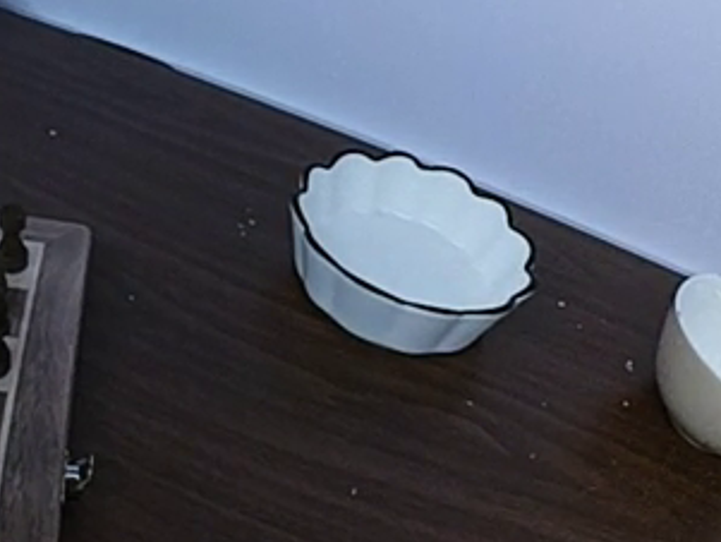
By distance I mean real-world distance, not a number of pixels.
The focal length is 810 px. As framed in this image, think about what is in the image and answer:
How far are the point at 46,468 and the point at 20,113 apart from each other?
0.294 metres

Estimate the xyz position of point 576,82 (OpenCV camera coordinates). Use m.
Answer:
(0.157, -0.133, 0.562)

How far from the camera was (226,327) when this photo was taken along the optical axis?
0.405m

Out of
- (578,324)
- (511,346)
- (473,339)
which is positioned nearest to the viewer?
(473,339)

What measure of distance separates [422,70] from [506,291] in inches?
8.35

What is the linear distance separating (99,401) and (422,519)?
0.153 metres

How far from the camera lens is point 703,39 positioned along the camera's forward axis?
1.711 feet

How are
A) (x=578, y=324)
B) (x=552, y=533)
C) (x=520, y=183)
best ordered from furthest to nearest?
(x=520, y=183) > (x=578, y=324) > (x=552, y=533)

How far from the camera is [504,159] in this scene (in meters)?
0.608

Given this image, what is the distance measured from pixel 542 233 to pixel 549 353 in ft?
0.414

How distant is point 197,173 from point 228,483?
22.6 centimetres

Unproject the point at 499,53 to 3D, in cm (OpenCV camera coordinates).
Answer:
(10.1, -15.4, 56.5)

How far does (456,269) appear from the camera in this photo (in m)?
0.482

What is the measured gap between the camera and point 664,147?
1.872 feet

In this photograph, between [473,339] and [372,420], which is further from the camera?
[473,339]

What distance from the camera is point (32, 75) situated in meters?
0.533

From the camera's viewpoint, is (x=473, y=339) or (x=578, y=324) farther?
(x=578, y=324)

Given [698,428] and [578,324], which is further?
[578,324]

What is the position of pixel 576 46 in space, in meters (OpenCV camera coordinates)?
(0.154, -0.156, 0.548)

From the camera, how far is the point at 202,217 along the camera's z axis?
468 millimetres

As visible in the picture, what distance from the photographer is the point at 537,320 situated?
0.487 m

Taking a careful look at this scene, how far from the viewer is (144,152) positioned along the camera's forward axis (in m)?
0.500

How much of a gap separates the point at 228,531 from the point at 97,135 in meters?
0.290
